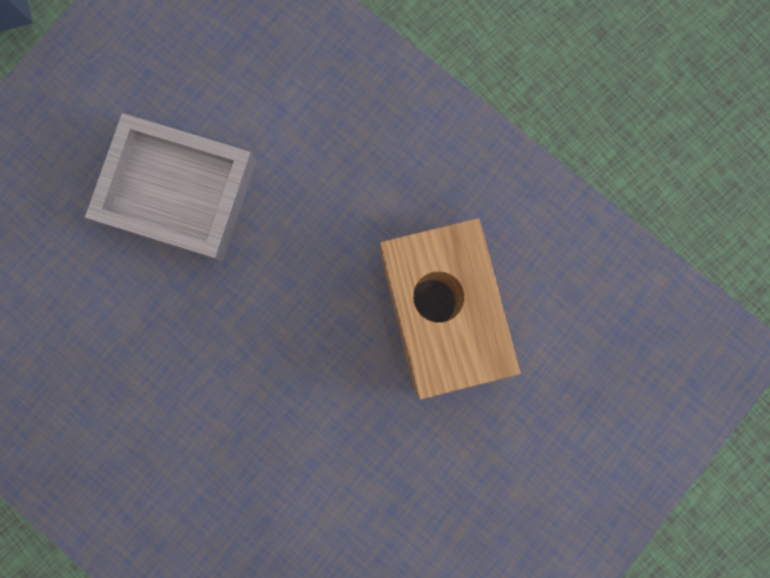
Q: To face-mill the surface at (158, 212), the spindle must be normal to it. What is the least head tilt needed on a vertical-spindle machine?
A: Roughly 0 deg.
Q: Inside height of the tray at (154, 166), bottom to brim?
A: Roughly 1.0 centimeters.
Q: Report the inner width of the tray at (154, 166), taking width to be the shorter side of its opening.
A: Roughly 4.8 centimeters.
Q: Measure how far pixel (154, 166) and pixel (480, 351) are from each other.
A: Roughly 21.3 centimeters.
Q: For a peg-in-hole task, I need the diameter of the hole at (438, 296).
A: Roughly 2.6 centimeters.
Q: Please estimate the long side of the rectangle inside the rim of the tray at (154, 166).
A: Roughly 6.2 centimeters.
